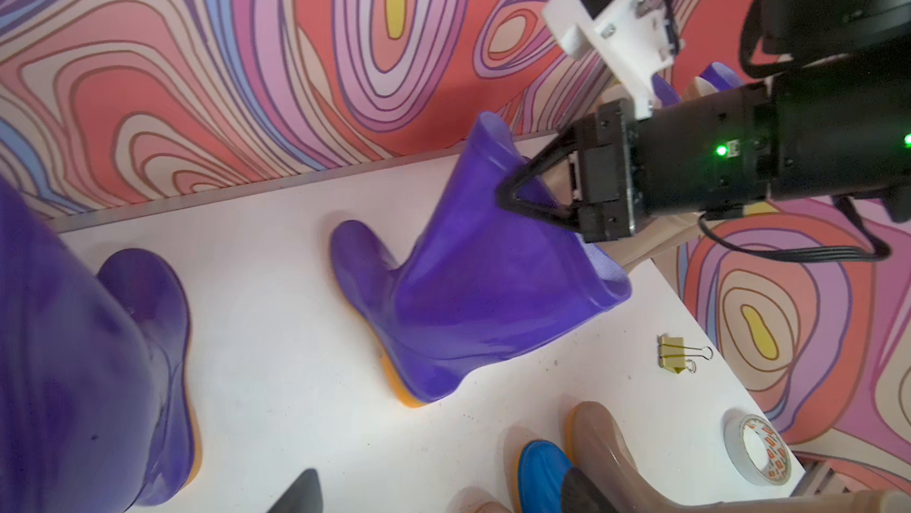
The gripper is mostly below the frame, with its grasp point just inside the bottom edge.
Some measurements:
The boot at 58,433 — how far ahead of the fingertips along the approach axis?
The boot at 58,433 is 4.9 centimetres ahead.
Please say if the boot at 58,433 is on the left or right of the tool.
I'd say left.
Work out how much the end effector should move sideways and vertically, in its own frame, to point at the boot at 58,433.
The gripper should go 16.3 centimetres left and 3.5 centimetres down.
